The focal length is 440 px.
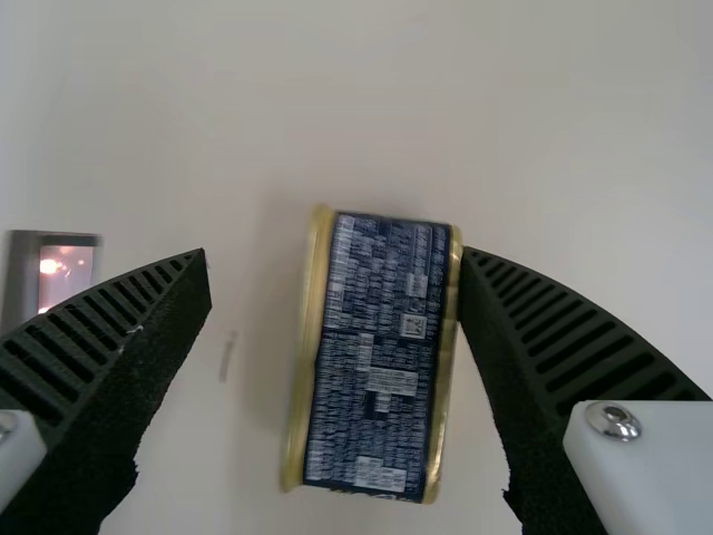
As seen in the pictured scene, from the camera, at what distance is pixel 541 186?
0.705 ft

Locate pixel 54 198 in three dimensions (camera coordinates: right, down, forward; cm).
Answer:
(-16.8, -3.4, 23.9)

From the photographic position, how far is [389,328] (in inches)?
5.19

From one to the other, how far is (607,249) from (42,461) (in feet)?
0.741

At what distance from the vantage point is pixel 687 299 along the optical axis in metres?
0.205

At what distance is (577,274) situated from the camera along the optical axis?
21.0cm

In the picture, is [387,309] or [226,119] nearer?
[387,309]

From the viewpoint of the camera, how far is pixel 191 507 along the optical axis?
21.6 centimetres

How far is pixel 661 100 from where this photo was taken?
214 millimetres

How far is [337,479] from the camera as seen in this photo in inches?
5.08

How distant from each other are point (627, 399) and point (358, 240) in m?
0.080

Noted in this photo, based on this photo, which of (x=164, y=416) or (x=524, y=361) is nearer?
(x=524, y=361)

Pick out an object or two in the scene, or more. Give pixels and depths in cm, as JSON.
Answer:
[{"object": "can", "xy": [384, 357], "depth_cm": 13.1}]

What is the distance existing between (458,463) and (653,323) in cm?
11.5

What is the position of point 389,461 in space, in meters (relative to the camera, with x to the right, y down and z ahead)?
(0.010, 0.060, 0.129)

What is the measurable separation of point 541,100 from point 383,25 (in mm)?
91

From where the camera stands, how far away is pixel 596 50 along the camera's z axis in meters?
0.218

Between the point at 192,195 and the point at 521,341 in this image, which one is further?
the point at 192,195
